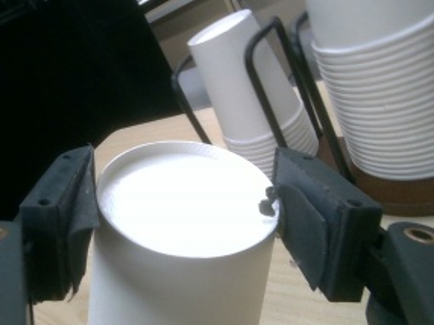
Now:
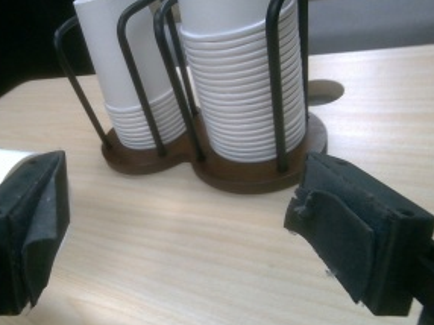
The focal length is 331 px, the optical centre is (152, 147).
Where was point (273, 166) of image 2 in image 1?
out of view
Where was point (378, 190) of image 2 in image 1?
on the gripper
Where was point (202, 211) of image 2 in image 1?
hidden
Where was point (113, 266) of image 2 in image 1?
[280, 310]
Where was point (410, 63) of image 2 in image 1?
out of view
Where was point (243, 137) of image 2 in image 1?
[406, 151]
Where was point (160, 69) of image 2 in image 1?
[284, 94]
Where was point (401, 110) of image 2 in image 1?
out of view
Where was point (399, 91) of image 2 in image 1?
out of view
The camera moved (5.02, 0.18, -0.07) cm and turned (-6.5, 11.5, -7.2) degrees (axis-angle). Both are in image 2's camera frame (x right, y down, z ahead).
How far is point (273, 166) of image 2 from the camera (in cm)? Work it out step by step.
Match in image 1: out of view, so can't triangulate
Estimated depth: about 23.1 cm
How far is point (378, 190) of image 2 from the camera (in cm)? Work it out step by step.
Match in image 1: it moves with the camera, so can't triangulate
Estimated depth: about 7.2 cm
